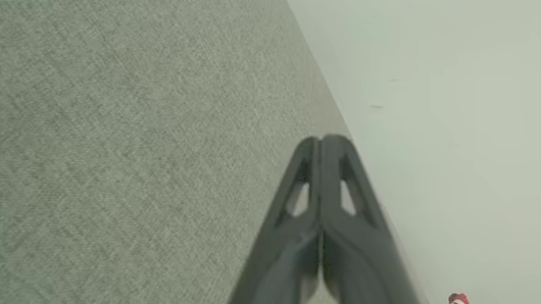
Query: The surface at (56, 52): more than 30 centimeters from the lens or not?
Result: nope
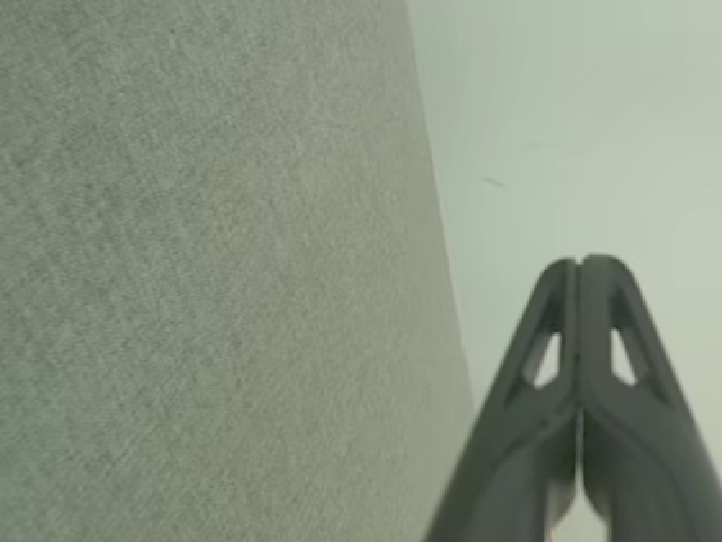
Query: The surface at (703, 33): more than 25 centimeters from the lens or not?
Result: yep
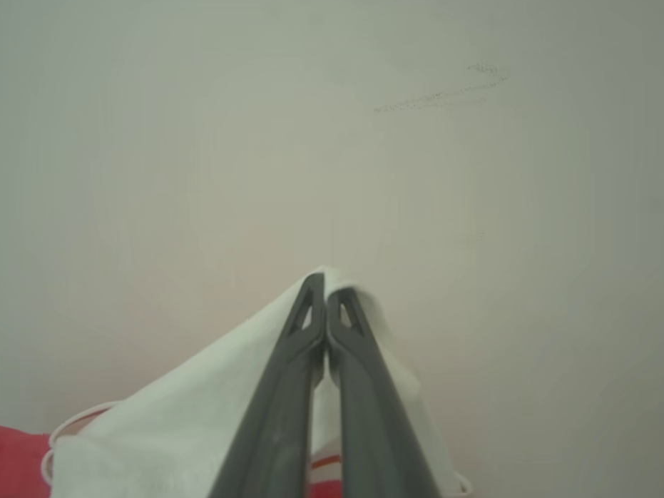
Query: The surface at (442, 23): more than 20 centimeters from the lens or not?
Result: yep
